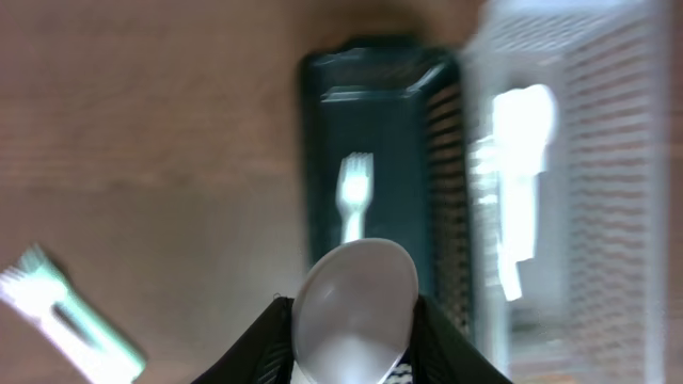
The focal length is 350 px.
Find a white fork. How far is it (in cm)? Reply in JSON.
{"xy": [356, 172], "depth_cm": 33.6}
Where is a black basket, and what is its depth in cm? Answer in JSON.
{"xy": [382, 101], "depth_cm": 33.6}
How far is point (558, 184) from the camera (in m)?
0.348
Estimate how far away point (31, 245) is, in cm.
32.9
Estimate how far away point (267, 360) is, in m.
0.067
